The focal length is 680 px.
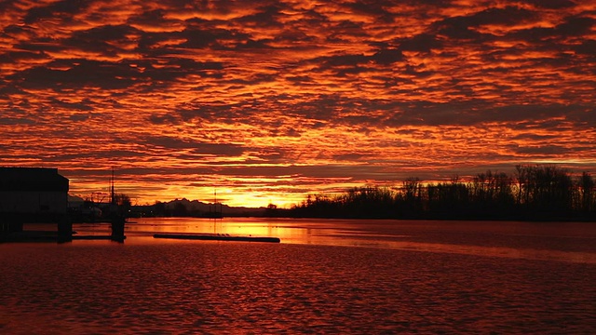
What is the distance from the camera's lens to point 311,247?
201 ft

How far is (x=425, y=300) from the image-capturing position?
2577 cm

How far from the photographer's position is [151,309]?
2303 cm

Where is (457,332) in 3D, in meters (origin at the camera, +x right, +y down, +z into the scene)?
(4.51, 4.67, 19.11)

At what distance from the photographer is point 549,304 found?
965 inches

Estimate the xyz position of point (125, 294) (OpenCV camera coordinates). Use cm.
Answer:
(-683, 502, 2675)

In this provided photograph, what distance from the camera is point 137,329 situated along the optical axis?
63.0 ft

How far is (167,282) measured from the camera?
31.5 m

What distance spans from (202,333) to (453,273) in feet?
68.4

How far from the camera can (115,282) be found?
30953mm

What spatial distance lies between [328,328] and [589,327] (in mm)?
7699

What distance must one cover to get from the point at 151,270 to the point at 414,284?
14829mm

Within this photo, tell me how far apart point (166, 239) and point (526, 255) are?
129 ft

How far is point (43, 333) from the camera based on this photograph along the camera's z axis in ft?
60.7

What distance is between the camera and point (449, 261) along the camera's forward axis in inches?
1783

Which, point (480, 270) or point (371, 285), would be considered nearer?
point (371, 285)

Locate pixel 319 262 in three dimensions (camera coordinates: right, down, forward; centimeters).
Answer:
(140, 610, 4328)

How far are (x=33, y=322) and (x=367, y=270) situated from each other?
2170cm

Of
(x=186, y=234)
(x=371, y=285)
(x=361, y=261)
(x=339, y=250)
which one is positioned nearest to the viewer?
(x=371, y=285)

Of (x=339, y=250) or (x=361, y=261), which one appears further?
(x=339, y=250)

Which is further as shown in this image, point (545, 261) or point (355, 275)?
point (545, 261)

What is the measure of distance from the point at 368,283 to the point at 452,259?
17.3m

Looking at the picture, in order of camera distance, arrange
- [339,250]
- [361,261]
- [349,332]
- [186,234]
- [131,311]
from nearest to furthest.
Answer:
[349,332] → [131,311] → [361,261] → [339,250] → [186,234]
